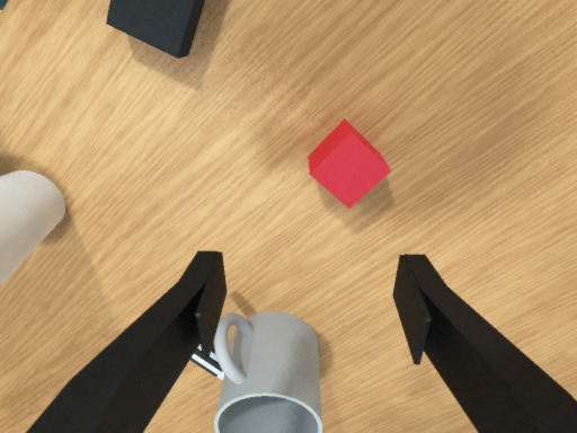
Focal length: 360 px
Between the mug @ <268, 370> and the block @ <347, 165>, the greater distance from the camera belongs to the mug.
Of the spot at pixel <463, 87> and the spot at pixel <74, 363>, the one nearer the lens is the spot at pixel <463, 87>.
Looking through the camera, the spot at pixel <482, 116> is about 24 centimetres away.
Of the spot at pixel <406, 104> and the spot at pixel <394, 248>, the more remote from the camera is the spot at pixel <394, 248>.
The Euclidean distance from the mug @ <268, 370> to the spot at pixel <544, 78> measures 27 centimetres.
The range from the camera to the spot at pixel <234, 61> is 23 centimetres.
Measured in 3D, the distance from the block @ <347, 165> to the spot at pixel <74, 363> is 34 centimetres.
